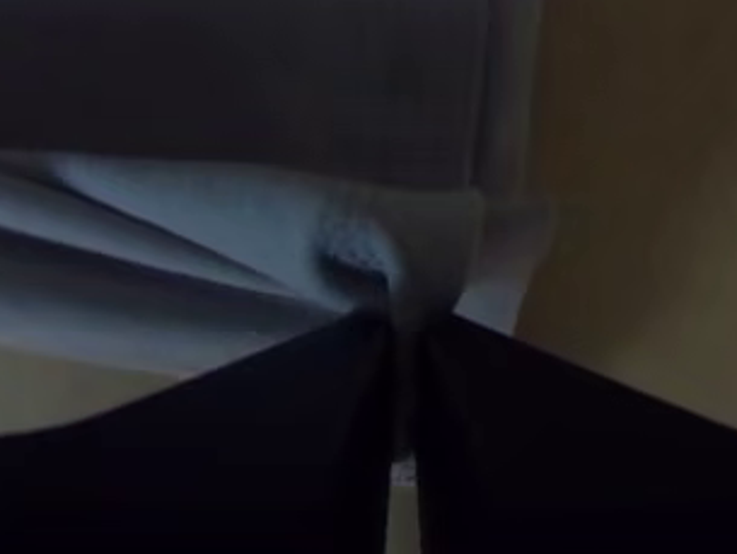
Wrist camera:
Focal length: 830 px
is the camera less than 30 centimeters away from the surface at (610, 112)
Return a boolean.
true
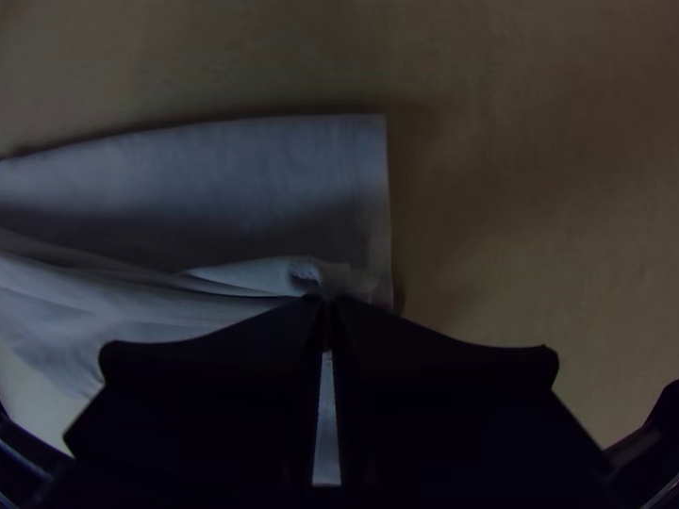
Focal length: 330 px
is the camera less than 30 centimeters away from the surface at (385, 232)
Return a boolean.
true
